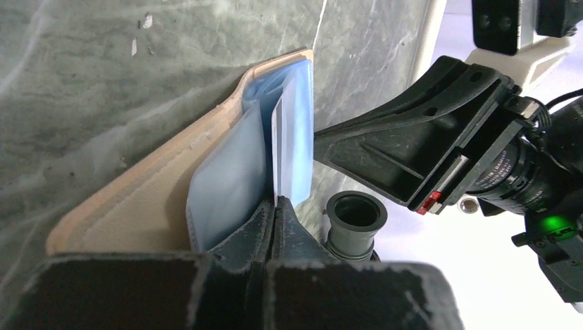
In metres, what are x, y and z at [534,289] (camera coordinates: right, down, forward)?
(0.530, 0.267, 0.638)

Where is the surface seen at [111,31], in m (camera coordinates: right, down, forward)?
(-0.048, -0.036, 0.079)

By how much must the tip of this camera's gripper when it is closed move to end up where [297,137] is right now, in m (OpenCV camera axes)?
(0.010, -0.034, 0.016)

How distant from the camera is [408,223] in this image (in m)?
0.757

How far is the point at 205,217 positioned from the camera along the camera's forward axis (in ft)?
0.371

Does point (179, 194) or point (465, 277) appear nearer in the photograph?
point (179, 194)

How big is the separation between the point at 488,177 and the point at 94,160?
232 mm

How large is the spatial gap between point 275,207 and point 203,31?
0.073 m

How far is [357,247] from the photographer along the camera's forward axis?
0.895 feet

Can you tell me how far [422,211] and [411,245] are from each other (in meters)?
0.608

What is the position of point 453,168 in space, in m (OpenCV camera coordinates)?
(0.106, 0.001, 0.192)

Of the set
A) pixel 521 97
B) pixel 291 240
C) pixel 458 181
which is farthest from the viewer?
pixel 458 181

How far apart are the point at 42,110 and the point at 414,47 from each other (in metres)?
0.538

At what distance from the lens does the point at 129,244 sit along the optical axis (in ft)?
0.309

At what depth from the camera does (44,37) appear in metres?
0.067

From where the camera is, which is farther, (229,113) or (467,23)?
(467,23)

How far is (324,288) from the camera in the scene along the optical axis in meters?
0.032

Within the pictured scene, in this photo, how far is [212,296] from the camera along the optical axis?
3.7 centimetres

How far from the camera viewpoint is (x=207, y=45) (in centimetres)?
10.9

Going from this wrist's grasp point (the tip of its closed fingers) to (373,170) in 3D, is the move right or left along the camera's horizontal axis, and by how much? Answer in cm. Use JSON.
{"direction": "right", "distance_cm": 6.4}

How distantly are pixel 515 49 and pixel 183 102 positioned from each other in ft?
0.678

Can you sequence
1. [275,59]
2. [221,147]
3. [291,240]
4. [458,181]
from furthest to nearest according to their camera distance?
1. [458,181]
2. [275,59]
3. [221,147]
4. [291,240]

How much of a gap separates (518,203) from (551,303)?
0.604 metres

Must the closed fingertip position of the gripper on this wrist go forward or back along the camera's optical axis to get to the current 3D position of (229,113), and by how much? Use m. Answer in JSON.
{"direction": "back", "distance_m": 0.025}

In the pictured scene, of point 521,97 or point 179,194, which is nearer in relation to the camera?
point 179,194

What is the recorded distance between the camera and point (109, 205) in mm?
87

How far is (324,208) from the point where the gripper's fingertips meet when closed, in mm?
151
